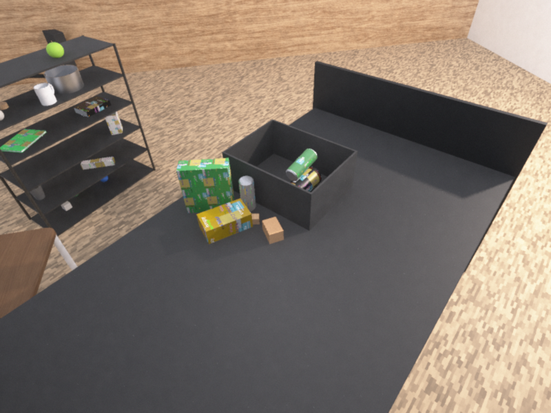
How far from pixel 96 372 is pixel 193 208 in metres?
0.603

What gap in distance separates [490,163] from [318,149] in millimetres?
720

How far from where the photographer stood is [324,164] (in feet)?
4.719

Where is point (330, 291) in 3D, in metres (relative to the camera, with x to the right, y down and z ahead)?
(0.166, 0.255, 1.066)

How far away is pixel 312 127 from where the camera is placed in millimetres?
1755

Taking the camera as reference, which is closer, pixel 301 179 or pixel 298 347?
pixel 298 347

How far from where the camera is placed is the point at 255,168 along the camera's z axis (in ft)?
4.087

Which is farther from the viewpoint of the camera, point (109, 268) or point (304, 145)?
point (304, 145)

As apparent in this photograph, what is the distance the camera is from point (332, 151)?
1372 mm

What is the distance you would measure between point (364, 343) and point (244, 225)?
54.3cm

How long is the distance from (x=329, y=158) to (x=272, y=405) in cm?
89.2

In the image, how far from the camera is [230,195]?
4.216ft

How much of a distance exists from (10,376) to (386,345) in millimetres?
969

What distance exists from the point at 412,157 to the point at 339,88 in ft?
1.620

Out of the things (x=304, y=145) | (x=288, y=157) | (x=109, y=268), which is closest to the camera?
(x=109, y=268)

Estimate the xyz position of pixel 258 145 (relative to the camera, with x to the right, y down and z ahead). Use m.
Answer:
(-0.070, -0.253, 1.477)

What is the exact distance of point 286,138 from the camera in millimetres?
1493

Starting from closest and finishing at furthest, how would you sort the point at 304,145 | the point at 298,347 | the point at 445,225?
the point at 298,347 < the point at 445,225 < the point at 304,145

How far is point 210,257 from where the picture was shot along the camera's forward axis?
117.3 centimetres

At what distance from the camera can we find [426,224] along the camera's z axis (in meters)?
1.258

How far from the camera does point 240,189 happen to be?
1.262 metres

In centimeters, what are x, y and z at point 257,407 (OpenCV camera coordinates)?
(-4.3, 47.5, 83.9)

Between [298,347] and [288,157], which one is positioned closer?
[298,347]
